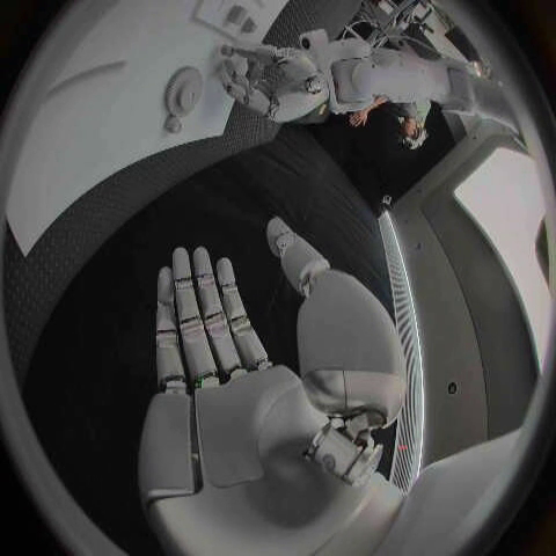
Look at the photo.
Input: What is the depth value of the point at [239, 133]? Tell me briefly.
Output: The depth is 15.0 in.
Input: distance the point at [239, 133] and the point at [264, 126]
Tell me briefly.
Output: Estimated: 7.3 in.
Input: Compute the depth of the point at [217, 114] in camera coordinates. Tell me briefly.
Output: Roughly 9.1 in from the viewpoint.
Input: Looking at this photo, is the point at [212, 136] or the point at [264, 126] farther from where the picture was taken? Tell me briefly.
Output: The point at [264, 126] is farther.
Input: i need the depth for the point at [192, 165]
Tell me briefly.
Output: Roughly 11.3 in from the viewpoint.
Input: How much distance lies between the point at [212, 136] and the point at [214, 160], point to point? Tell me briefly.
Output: Approximately 3.8 in.
